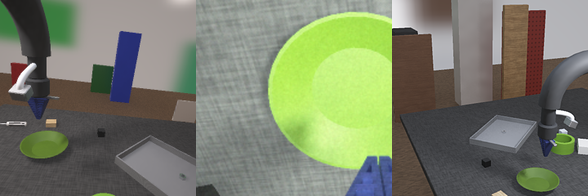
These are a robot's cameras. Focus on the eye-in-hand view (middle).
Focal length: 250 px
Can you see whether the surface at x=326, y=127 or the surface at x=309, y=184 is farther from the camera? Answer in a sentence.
Of the surface at x=326, y=127 and the surface at x=309, y=184, the one farther from the camera is the surface at x=309, y=184.

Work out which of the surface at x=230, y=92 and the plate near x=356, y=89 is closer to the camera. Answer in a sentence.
Comparing the surface at x=230, y=92 with the plate near x=356, y=89, the nearer to the camera is the plate near x=356, y=89.

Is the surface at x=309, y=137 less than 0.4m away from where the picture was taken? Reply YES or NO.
YES

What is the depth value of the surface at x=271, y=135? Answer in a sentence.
Looking through the camera, the surface at x=271, y=135 is about 0.264m away.

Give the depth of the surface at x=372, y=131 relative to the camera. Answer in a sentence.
The z-distance from the camera to the surface at x=372, y=131 is 0.228m.

